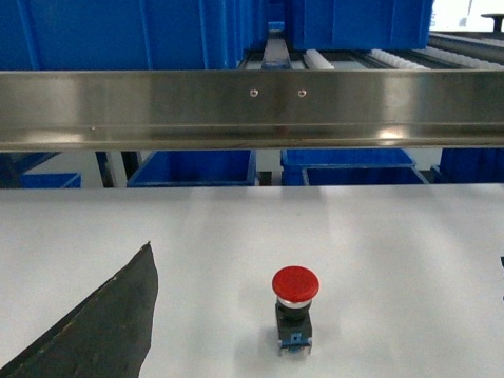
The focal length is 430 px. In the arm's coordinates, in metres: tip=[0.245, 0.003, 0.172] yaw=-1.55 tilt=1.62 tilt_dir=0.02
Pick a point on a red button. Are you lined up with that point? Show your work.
Red button: at (294, 310)
Going straight down, the gripper lands: below the picture
Error right in the picture ≈ 0.000 m
Error up in the picture ≈ 0.177 m
Picture right, in the arm's axes = (cos(yaw), sin(yaw)) = (cos(-1.55), sin(-1.55)) = (0.021, -1.000)
Picture up, in the arm's axes = (-sin(yaw), cos(yaw)) = (1.000, 0.021)
Move = error right × picture right + error up × picture up = 0.000 × (0.021, -1.000) + 0.177 × (1.000, 0.021) = (0.177, 0.004) m
Goal = tip + move = (0.245, 0.003) + (0.177, 0.004) = (0.422, 0.007) m
Length of the move = √(0.177² + 0.004²) = 0.177 m
Lined up (within 0.02 m)? 0.177 ≥ 0.02, so no
